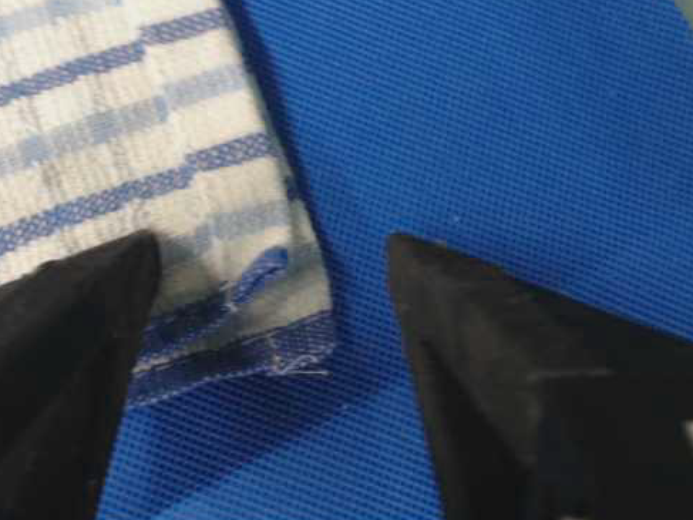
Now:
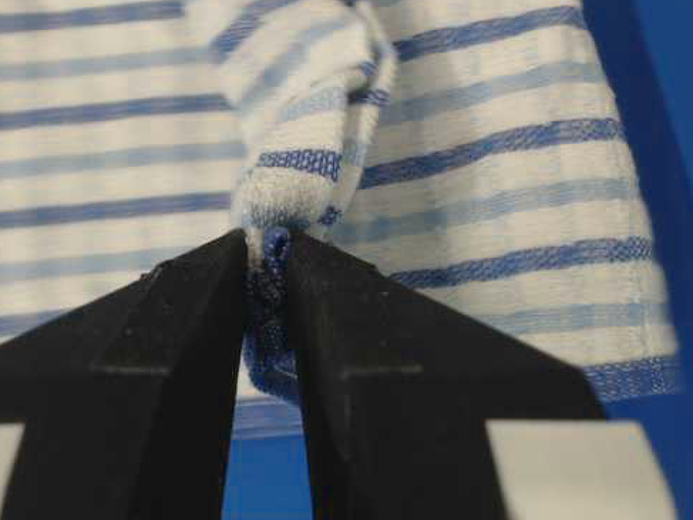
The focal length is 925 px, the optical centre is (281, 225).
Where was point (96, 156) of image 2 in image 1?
out of view
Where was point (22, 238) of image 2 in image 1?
out of view
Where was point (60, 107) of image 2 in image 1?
out of view
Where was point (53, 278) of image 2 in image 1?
out of view
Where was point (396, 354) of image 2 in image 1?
on the gripper
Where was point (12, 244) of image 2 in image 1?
out of view
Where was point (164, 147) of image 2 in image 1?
out of view
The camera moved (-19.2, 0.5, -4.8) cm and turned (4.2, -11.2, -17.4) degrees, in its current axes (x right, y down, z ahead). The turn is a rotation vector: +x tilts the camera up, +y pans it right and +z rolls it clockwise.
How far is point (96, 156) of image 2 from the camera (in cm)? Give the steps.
Same point in image 1: out of view, so can't triangulate
Estimated depth ≈ 23.7 cm
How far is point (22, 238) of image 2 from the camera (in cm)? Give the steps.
Same point in image 1: out of view, so can't triangulate
Estimated depth ≈ 23.2 cm
